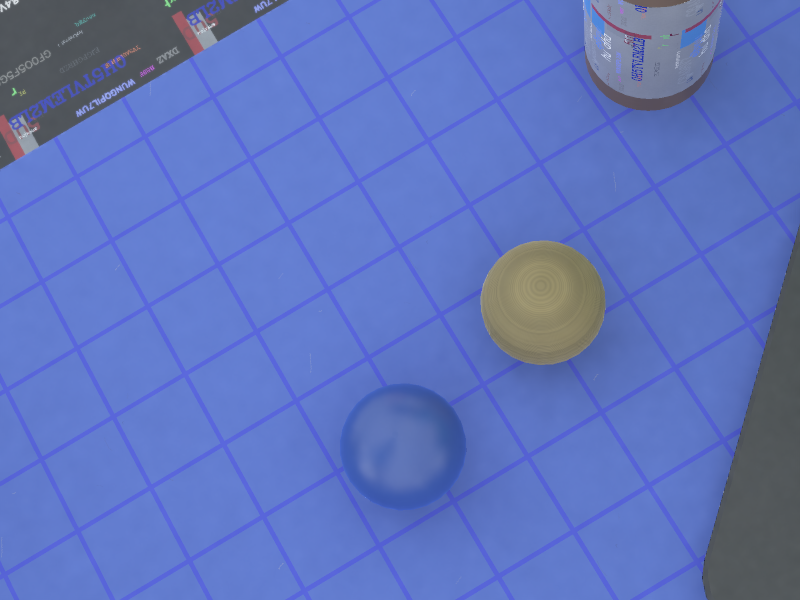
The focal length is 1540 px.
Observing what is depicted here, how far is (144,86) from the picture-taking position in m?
0.788

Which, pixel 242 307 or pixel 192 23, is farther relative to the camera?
pixel 192 23

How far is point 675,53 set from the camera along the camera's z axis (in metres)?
0.689

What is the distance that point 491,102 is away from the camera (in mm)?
762

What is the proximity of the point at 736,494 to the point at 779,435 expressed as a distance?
0.033m

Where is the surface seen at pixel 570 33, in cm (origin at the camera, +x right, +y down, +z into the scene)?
(8.5, -13.3, 76.6)

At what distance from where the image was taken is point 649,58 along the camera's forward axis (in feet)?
2.271

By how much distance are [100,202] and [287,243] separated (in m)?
0.099

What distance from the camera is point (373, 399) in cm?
67.9

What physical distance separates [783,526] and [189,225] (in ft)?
1.041

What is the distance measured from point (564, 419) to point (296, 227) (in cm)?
16.2

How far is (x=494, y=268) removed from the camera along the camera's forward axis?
2.277 feet

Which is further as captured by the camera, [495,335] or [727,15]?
[727,15]

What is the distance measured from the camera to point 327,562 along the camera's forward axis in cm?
71.0

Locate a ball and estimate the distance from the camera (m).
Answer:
(403, 446), 0.663 m

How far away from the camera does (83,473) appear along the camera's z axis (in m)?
0.736

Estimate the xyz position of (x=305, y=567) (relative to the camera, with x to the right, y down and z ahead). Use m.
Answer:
(-0.044, 0.123, 0.711)

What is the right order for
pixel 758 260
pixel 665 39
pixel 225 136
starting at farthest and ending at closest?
pixel 225 136, pixel 758 260, pixel 665 39
